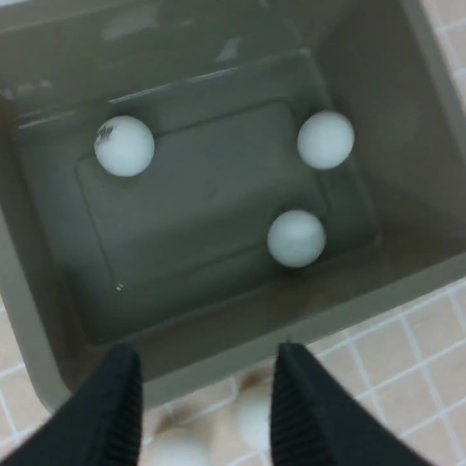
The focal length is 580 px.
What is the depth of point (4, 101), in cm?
36.4
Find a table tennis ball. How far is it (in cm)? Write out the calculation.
Position in the image: (124, 143)
Edges: (124, 116), (124, 177)
Apparent size = 177 - 116 = 61 px
True size ≈ 4.0 cm
Distance = focal length · true size / apparent size = 580 · 4.0 / 61 = 38.0 cm
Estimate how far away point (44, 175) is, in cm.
39.7
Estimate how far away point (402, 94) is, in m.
0.406
